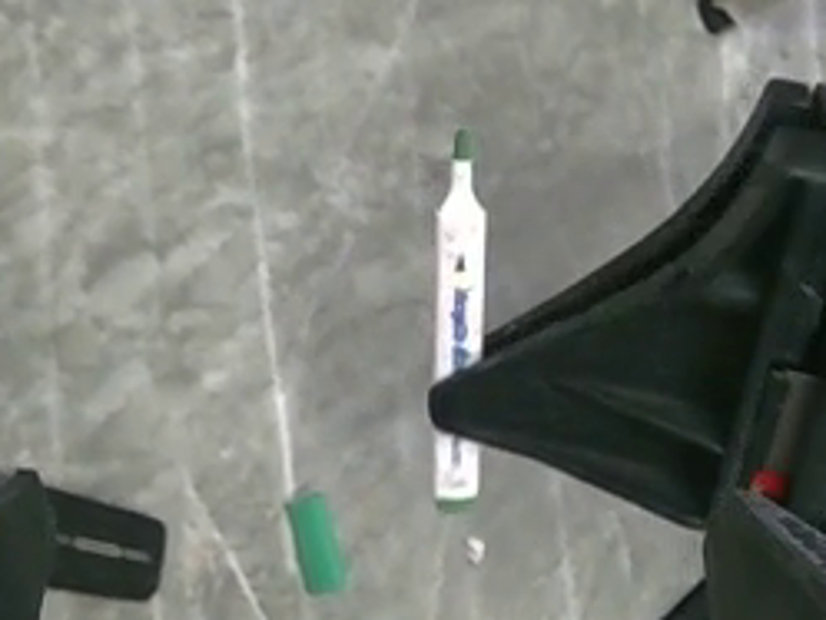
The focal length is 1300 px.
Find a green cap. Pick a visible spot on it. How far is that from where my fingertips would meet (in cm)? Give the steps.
Where the fingertips would meet: pixel (375, 515), depth ≈ 14.9 cm
Green cap: pixel (323, 568), depth ≈ 41.0 cm
Ahead = object depth - fingertip depth = 41.0 - 14.9 = 26.1 cm
Right of the fingertips ≈ -2.7 cm
Down from the fingertips ≈ 4.8 cm
Total distance = √(ahead² + right² + down²) = √(26.1² + (-2.7)² + 4.8²) = 26.7 cm
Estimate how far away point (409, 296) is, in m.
0.464
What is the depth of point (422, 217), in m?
0.476
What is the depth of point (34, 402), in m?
0.360
